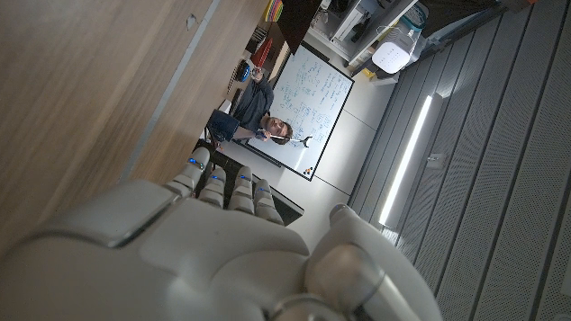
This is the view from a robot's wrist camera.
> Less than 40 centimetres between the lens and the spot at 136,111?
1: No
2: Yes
2
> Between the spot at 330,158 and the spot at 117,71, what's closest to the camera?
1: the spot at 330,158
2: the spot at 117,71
2
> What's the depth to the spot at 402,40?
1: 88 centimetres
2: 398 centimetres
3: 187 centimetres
3
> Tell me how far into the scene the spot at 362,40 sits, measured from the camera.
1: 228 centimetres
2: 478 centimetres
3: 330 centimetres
1
